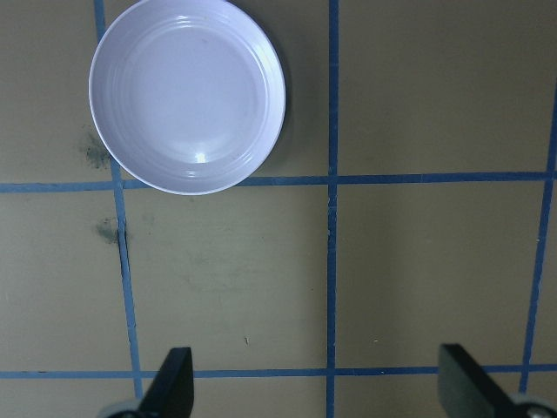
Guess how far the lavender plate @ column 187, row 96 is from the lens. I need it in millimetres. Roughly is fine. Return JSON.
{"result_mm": 424}
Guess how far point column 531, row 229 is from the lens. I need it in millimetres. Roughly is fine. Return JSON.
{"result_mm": 454}
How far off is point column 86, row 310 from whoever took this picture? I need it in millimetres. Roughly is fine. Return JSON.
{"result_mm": 479}
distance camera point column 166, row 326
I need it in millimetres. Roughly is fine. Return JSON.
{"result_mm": 482}
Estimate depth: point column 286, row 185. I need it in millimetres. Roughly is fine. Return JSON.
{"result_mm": 446}
